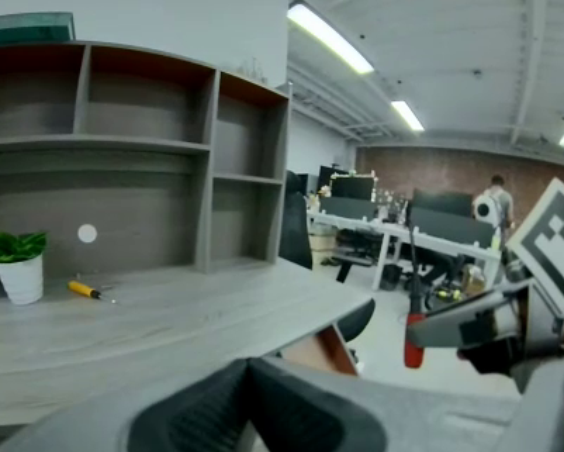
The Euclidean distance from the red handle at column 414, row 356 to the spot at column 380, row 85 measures 3592 mm.
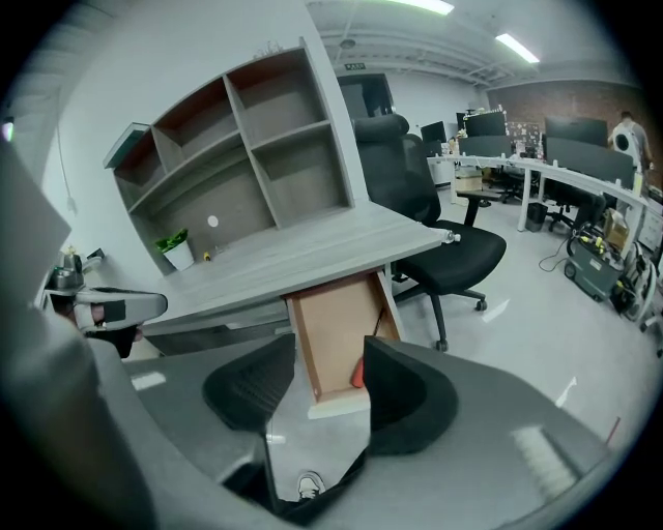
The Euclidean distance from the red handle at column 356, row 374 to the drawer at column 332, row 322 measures 120 mm.
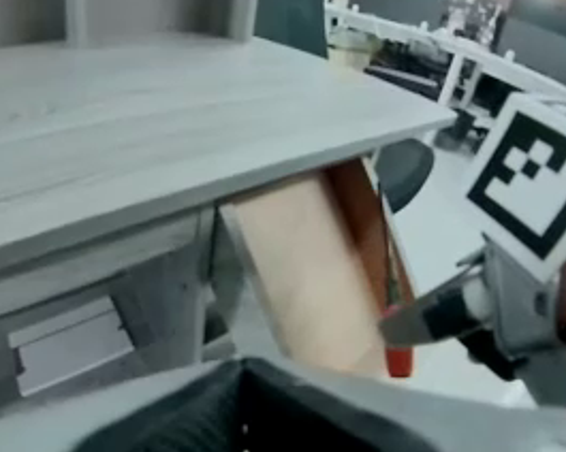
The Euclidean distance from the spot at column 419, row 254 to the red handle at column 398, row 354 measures 1157 mm.
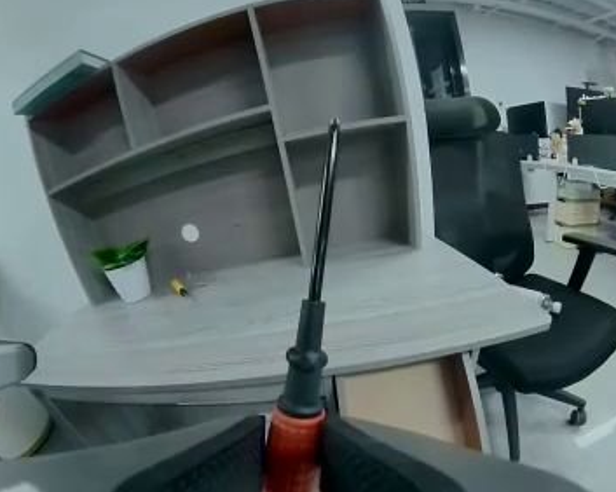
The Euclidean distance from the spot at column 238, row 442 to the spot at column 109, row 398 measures 469 mm.
